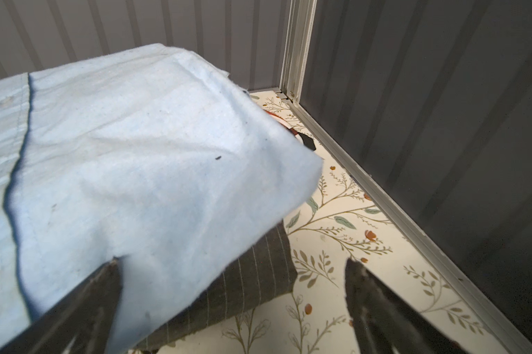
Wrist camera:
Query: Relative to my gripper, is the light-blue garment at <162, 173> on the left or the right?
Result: Left.
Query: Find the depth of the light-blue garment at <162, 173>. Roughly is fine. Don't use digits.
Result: Eleven centimetres.
